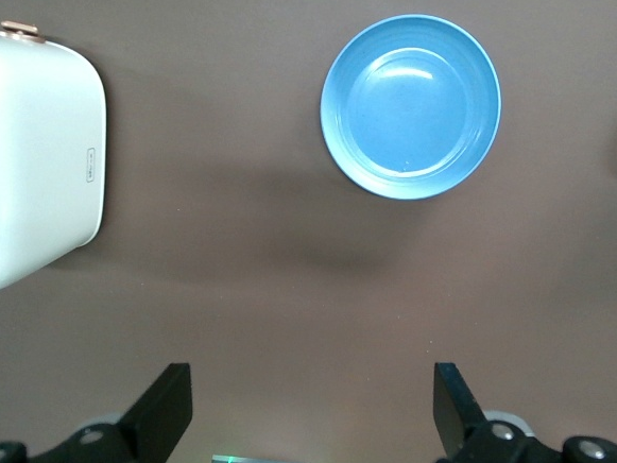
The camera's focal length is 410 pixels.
Query: To approach the white toaster from its side facing toward the gripper, should you come in from the left or right, in the camera's view? Format: JSON
Result: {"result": "right"}
Query: In an unaltered print of this photo, which half, right or left, should you tell a friend to check for the blue plate at pixel 411,104? Format: JSON
Result: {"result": "right"}
